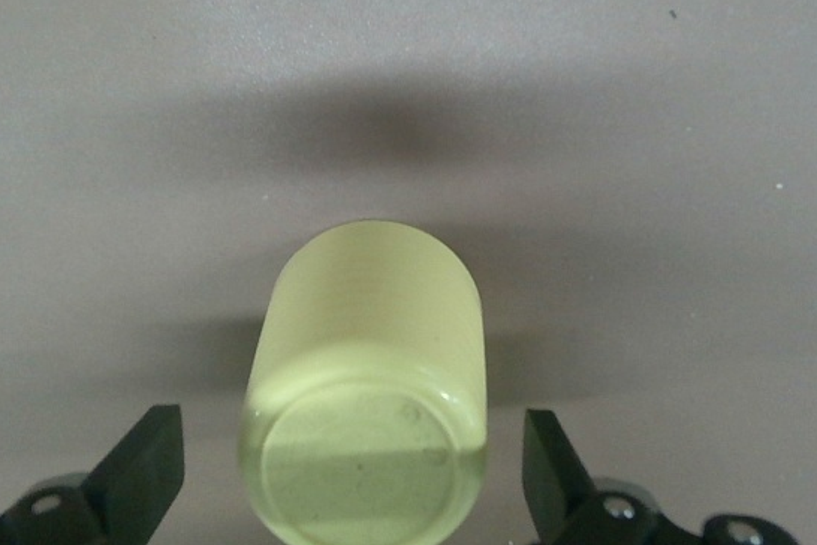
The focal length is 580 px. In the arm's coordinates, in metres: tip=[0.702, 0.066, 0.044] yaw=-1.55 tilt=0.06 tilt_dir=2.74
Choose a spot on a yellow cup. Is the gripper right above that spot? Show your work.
Yellow cup: at (365, 419)
Going straight down, the gripper lands at: (359, 422)
Gap right in the image ≈ 0.005 m
Gap up in the image ≈ 0.025 m
Image right, in the arm's axes = (cos(yaw), sin(yaw)) = (cos(-1.55), sin(-1.55)) = (0.021, -1.000)
Image up, in the arm's axes = (-sin(yaw), cos(yaw)) = (1.000, 0.021)
Move = gap right × image right + gap up × image up = 0.005 × (0.021, -1.000) + 0.025 × (1.000, 0.021) = (0.025, -0.004) m
Goal = tip + move = (0.702, 0.066) + (0.025, -0.004) = (0.727, 0.062) m
Distance to move = √(0.025² + (-0.004)²) = 0.025 m
Lined up (within 0.02 m)? 0.025 ≥ 0.02, so no
